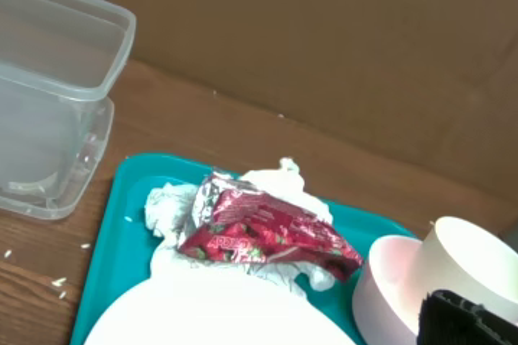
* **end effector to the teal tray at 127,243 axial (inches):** 7.7
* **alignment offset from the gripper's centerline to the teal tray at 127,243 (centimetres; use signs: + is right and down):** [-5.0, 13.7]
